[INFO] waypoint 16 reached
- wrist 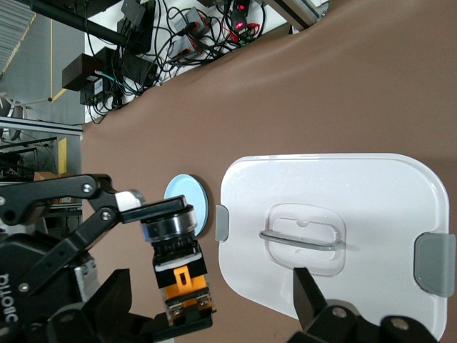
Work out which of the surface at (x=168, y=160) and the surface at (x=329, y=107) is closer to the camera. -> The surface at (x=329, y=107).
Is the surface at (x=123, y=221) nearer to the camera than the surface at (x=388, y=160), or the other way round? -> The surface at (x=123, y=221).
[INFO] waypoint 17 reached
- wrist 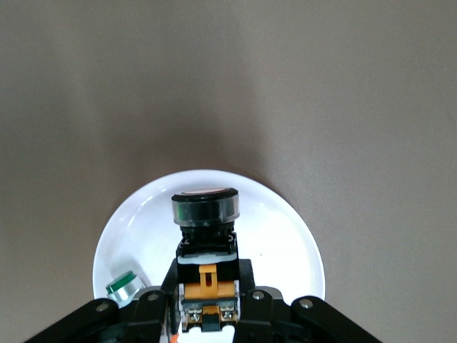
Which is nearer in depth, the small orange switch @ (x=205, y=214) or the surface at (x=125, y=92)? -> The small orange switch @ (x=205, y=214).
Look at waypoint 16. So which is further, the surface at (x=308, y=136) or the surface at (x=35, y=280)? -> The surface at (x=308, y=136).
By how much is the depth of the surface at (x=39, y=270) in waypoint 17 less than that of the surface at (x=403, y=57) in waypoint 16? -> 20.4cm.
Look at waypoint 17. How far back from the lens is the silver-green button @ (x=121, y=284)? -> 20.8cm.
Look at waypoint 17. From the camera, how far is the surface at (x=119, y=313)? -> 11.2cm.
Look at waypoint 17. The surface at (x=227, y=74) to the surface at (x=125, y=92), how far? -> 8.6cm.
